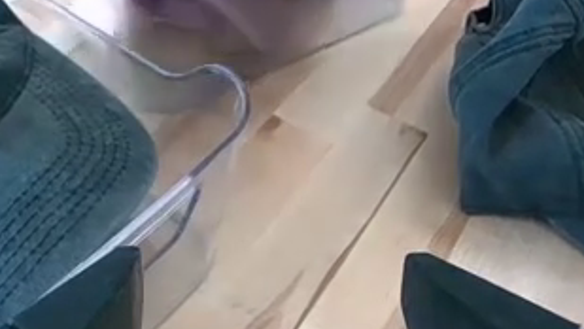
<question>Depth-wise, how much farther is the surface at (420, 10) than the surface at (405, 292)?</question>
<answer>36.7 cm</answer>
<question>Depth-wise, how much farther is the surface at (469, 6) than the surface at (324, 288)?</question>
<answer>17.4 cm</answer>
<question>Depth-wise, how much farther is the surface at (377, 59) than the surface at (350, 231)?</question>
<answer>9.8 cm</answer>
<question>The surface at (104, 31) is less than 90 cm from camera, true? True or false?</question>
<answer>true</answer>
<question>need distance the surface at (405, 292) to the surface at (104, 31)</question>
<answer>36.8 cm</answer>
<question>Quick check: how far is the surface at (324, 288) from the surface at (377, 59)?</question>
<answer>18.7 cm</answer>
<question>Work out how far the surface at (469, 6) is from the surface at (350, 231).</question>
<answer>24.0 cm</answer>
